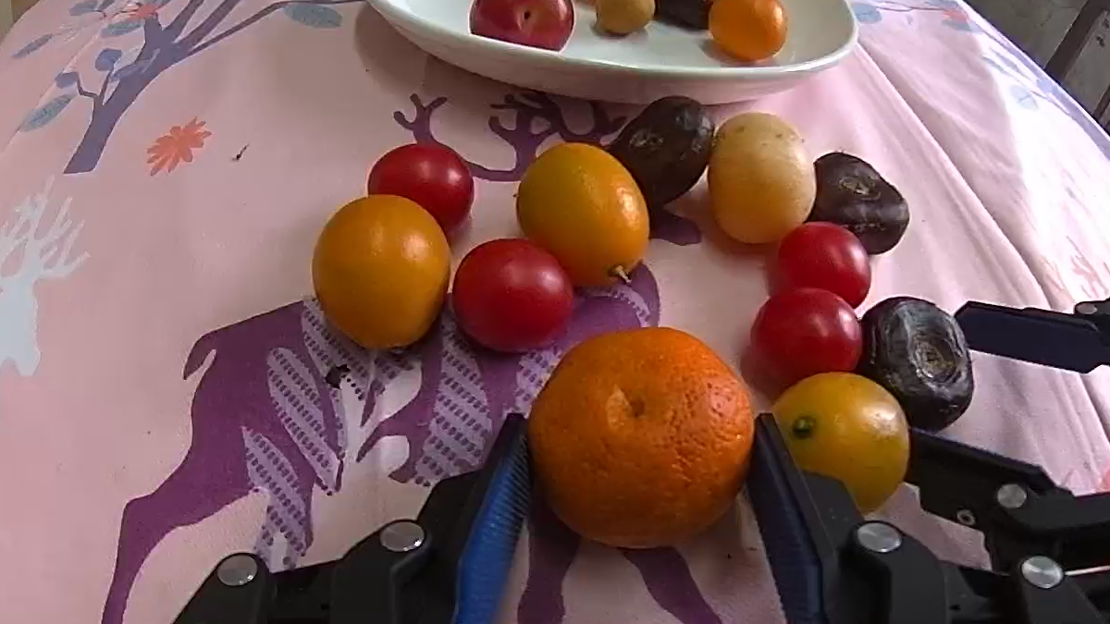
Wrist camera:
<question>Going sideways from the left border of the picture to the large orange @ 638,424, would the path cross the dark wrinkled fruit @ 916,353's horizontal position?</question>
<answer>no</answer>
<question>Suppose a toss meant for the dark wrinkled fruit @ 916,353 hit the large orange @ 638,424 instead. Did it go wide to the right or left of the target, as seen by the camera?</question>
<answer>left</answer>
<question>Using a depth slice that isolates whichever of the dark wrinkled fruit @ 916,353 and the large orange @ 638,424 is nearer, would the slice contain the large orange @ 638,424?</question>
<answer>yes</answer>
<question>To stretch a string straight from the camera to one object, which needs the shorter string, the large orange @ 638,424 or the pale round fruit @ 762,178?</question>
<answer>the large orange</answer>
